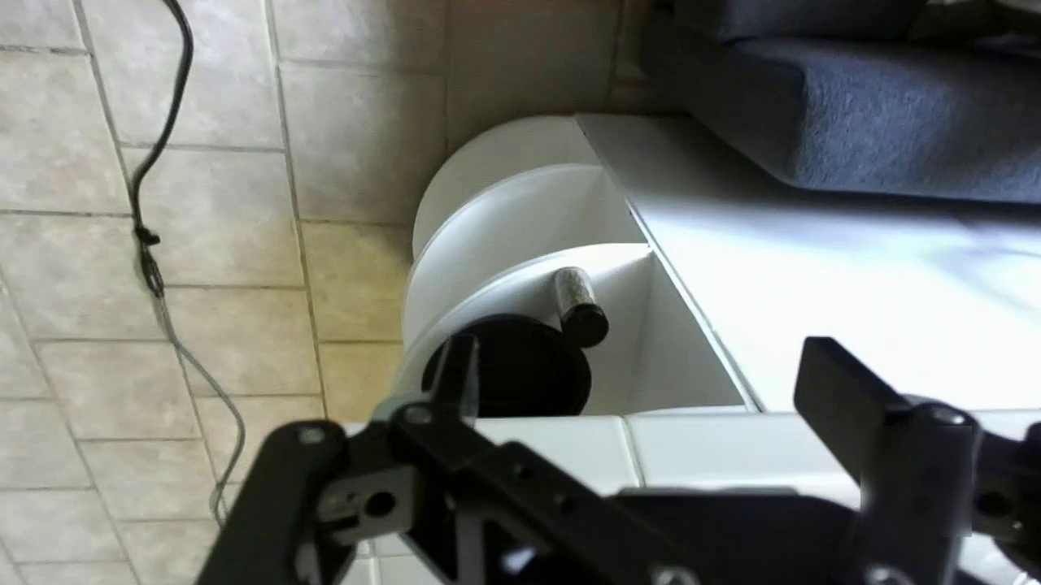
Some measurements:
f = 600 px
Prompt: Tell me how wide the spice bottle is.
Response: About 1.5 in, judging by the image.

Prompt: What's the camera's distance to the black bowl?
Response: 27.2 in, roughly.

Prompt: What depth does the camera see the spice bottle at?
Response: 22.0 in, roughly.

